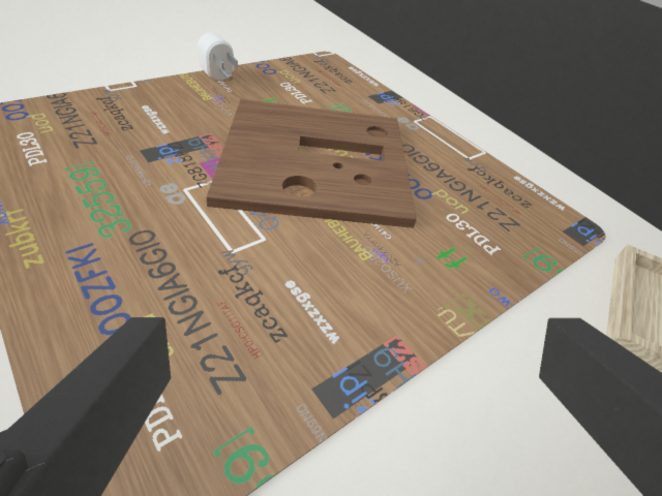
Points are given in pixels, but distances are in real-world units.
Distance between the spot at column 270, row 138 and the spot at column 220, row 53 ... 113 millimeters
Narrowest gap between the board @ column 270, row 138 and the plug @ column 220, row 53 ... 29 millimeters
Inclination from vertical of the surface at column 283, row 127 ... 90 degrees
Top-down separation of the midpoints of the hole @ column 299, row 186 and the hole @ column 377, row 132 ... 99 millimeters
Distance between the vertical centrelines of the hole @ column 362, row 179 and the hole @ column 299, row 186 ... 45 millimeters
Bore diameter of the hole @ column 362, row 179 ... 13 millimeters
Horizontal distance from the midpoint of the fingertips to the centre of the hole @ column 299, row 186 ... 169 millimeters
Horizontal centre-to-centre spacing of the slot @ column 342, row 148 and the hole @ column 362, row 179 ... 39 millimeters
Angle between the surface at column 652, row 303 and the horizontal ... 0 degrees
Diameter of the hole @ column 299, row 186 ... 23 millimeters
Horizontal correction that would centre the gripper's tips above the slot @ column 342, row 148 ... 219 millimeters
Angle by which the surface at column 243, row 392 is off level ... 0 degrees
